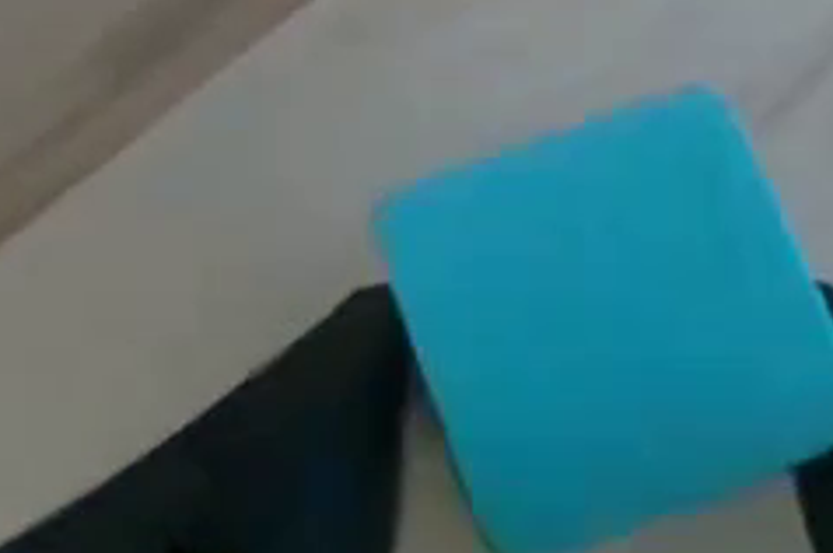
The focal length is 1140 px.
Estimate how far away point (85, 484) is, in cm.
10.6
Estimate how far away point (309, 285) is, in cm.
11.3
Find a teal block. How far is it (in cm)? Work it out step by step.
Pixel: (624, 330)
Opposite edges: (431, 390), (801, 258)
Size in the image = √((801 − 431)² + (390 − 258)²) = 393 px
Physical size ≈ 2.8 cm
Distance from the camera = focal length × physical size ÷ size in the image = 1140 × 2.8 ÷ 393 = 8.1 cm
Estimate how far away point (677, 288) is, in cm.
8.2
